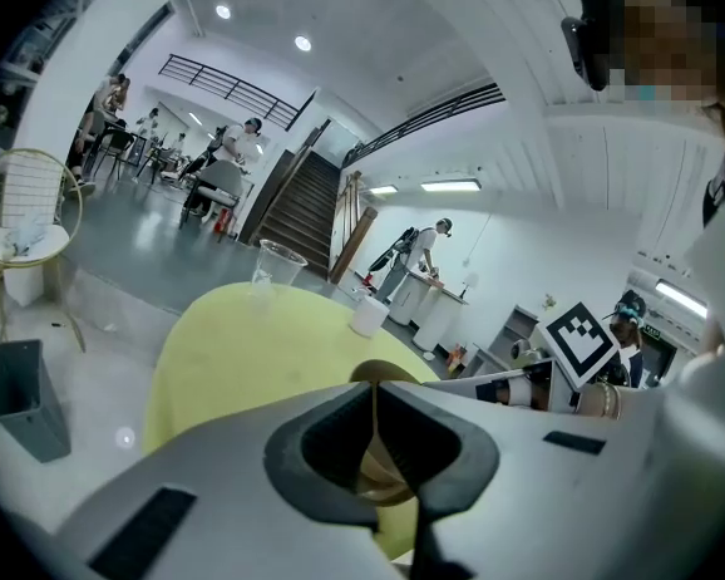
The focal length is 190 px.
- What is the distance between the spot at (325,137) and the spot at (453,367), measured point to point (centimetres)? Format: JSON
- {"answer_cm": 774.4}
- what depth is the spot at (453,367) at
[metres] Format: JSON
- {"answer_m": 1.909}
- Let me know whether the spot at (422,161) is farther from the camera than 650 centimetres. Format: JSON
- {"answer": false}
